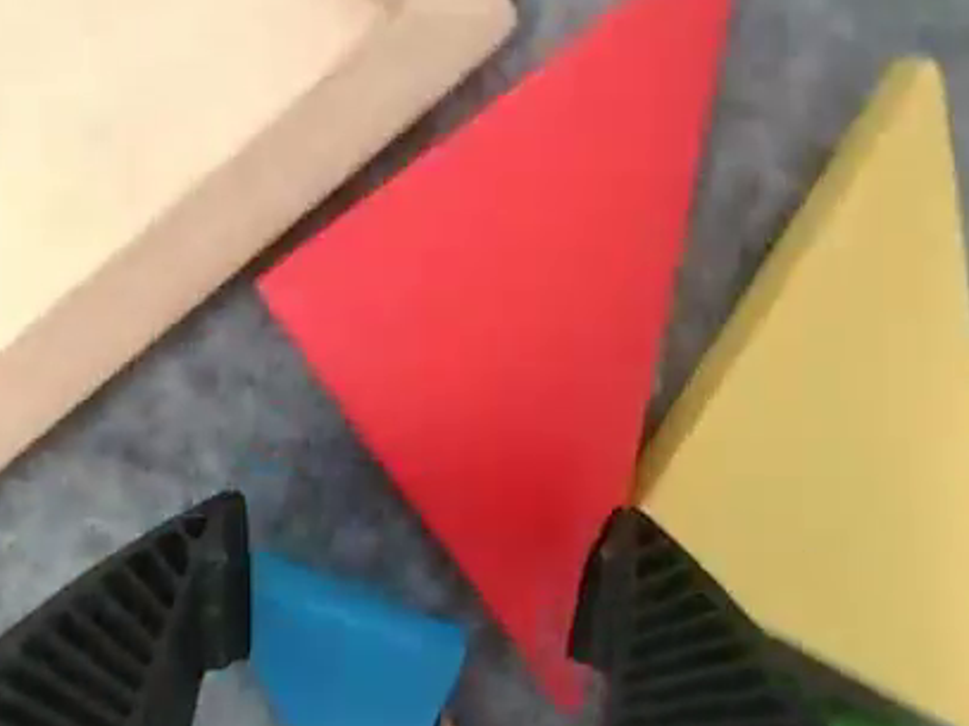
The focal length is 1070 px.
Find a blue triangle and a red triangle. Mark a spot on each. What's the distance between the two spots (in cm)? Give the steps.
Blue triangle: at (358, 672), depth ≈ 13.2 cm
Red triangle: at (479, 315), depth ≈ 12.6 cm
Difference in the image plane ≈ 4.6 cm
Depth difference = 13.2 - 12.6 = 0.6 cm
Distance = √(difference in the image plane² + depth difference²) = √(4.6² + 0.6²) = 4.6 cm
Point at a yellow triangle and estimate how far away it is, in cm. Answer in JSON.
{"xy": [817, 462], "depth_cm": 13.7}
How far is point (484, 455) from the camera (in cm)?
13.0
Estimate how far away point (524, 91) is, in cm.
12.2
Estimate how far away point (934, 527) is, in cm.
14.1
